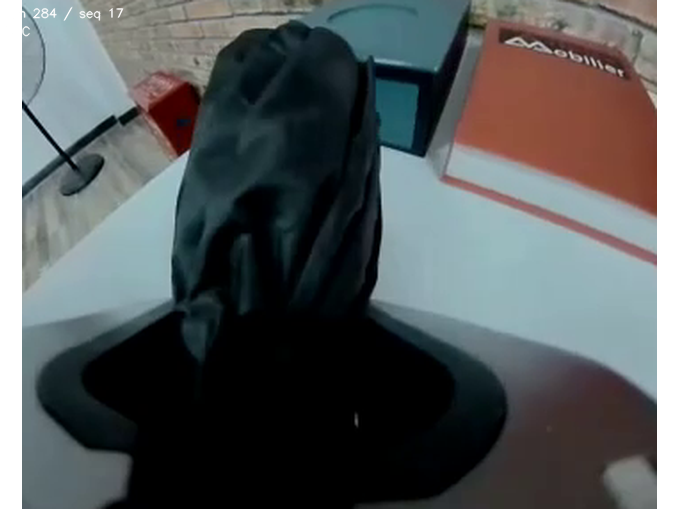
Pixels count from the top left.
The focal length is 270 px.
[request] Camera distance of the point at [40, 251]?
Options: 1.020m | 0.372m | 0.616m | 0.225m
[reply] 1.020m
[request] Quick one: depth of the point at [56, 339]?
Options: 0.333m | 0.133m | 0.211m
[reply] 0.133m
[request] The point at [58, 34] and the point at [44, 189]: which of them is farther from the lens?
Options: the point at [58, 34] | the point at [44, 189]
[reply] the point at [44, 189]
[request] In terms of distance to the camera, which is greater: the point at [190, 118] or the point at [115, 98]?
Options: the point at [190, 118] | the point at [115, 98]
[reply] the point at [115, 98]
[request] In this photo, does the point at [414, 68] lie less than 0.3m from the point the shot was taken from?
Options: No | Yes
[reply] Yes
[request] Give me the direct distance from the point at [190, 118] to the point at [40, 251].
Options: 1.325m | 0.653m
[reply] 1.325m
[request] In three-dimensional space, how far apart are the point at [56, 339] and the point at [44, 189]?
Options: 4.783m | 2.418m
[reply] 2.418m
